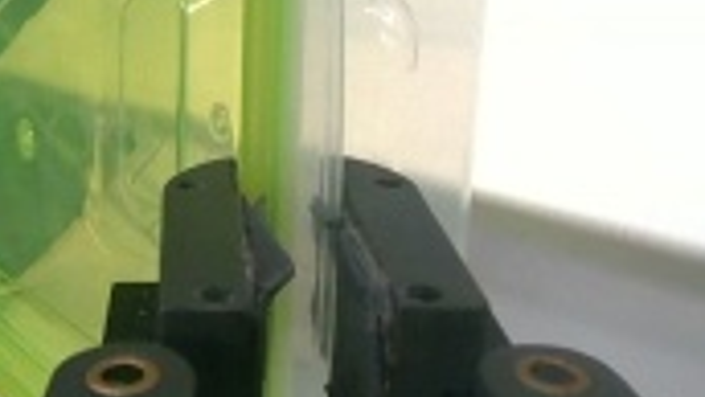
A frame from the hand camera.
What's the distance to the surface at <551, 96> from the camera position, in m? Round it. Number only.
0.45
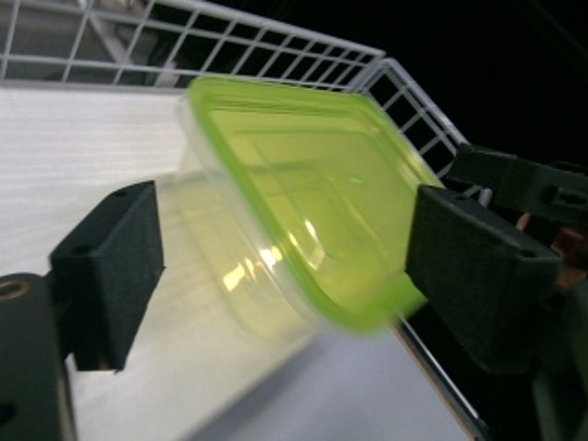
What's the distance to the surface at <419, 230> from the camera position, in m? Round it. Number only.
0.11
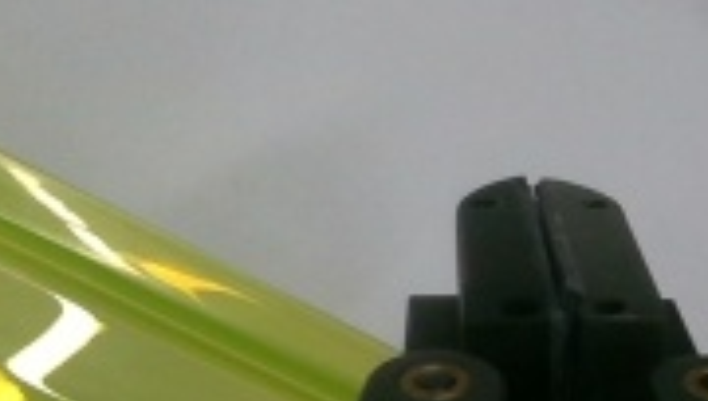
What's the distance to the surface at <521, 395> from the camera position, in m? Round it. Number only.
0.08
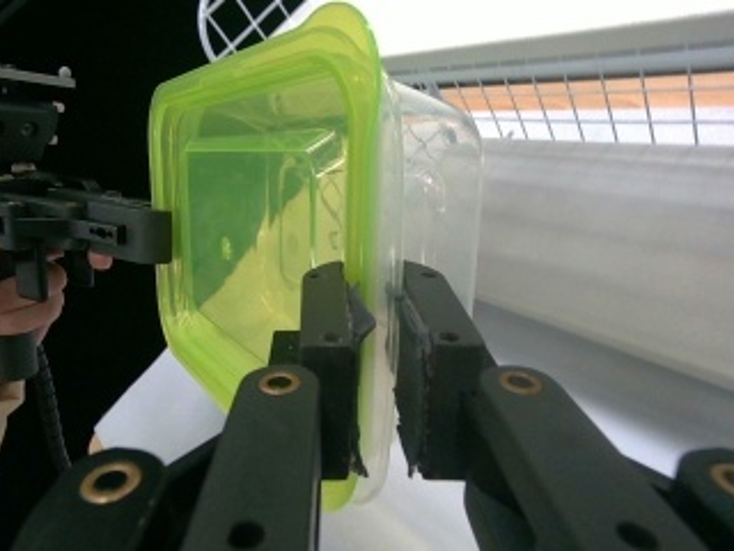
What's the distance to the surface at <191, 361> from the camera position, in m? Round it. Number only.
0.22
